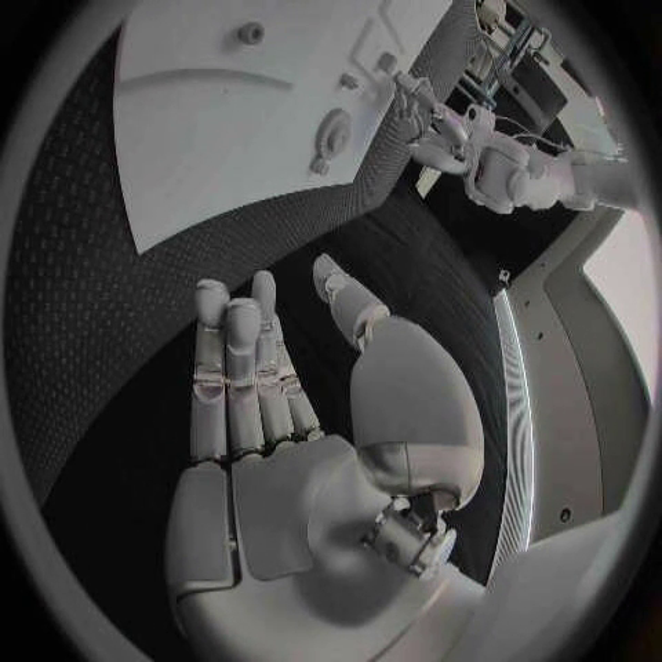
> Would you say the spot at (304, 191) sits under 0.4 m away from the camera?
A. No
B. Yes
B
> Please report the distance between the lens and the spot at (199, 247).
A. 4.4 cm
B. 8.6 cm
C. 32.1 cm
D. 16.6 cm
D
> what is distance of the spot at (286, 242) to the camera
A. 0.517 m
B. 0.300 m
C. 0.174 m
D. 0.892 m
B
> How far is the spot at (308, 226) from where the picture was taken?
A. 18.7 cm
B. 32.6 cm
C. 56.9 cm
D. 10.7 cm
B
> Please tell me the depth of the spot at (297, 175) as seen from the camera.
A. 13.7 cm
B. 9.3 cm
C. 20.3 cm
C
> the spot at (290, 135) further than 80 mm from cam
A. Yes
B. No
A
